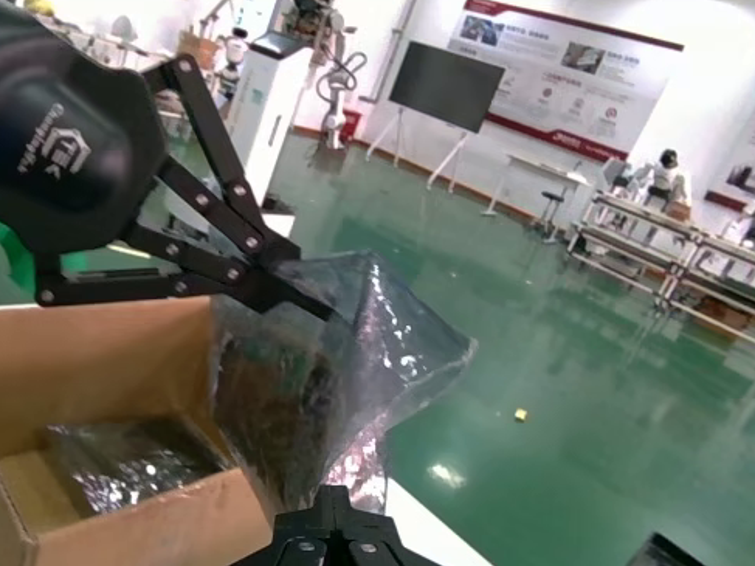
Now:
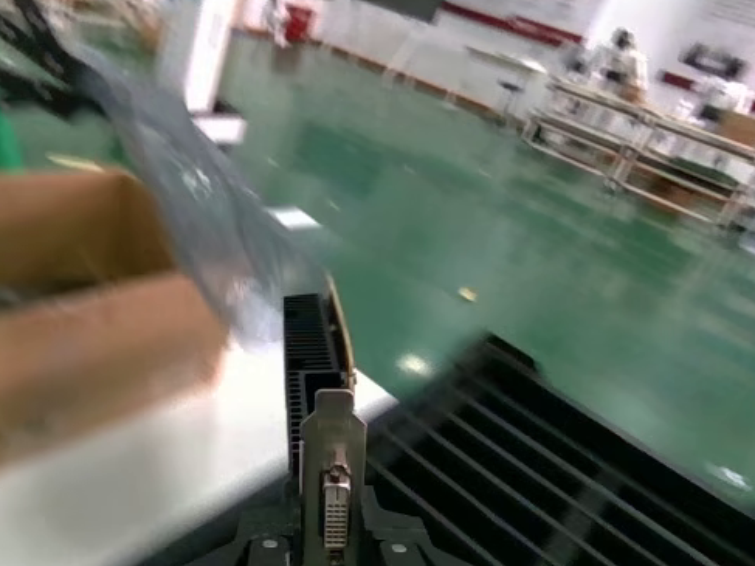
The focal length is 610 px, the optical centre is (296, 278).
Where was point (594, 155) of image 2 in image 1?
[639, 270]
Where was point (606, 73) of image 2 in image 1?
[651, 190]
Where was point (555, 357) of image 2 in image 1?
[616, 491]
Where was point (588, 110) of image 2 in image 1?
[634, 225]
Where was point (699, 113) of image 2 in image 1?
[749, 235]
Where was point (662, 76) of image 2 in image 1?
[708, 196]
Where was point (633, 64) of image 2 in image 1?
[680, 182]
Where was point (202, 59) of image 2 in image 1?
[258, 157]
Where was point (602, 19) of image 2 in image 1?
[646, 137]
